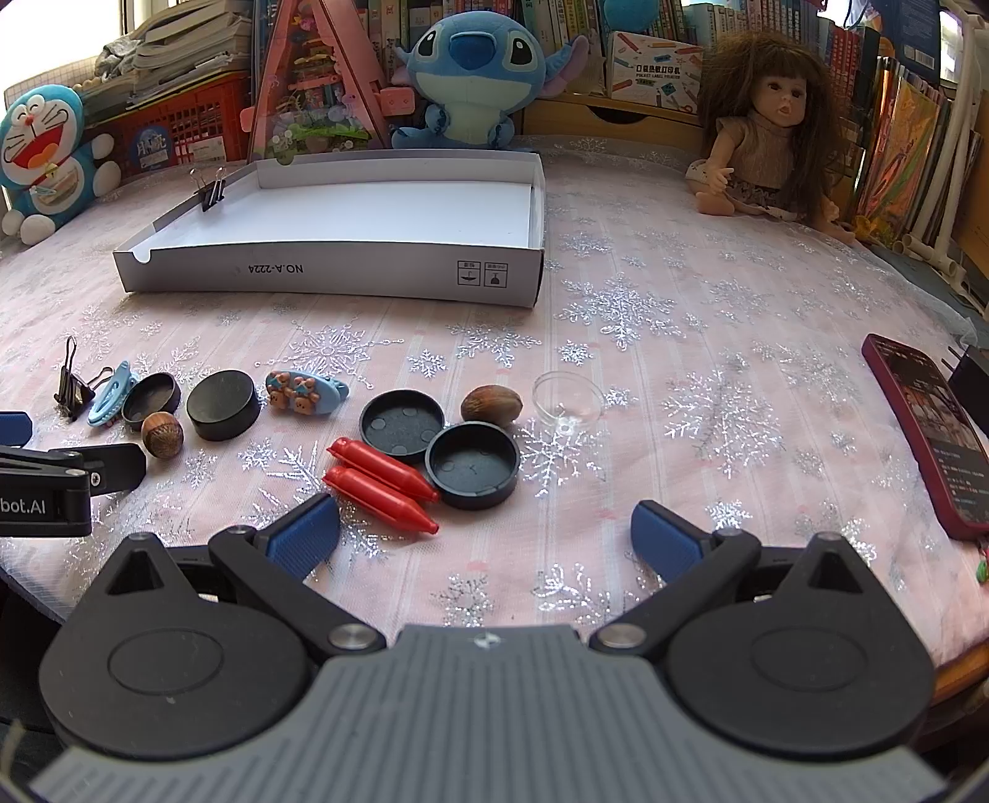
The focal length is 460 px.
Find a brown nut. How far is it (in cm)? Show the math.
Pixel: (496, 405)
Opposite edges: (464, 399), (521, 409)
Size in the image = sqrt((521 - 464)^2 + (409 - 399)^2) = 58 px
Real size: about 2.3 cm
Depth = focal length * real size / size in the image = 460 * 2.3 / 58 = 18.2 cm
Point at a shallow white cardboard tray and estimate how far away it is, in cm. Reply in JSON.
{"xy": [410, 224], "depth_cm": 32.9}
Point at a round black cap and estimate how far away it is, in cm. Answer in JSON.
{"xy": [221, 405], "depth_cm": 17.1}
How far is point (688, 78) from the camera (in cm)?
44.4
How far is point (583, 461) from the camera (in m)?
0.17
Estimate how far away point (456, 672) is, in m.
0.05
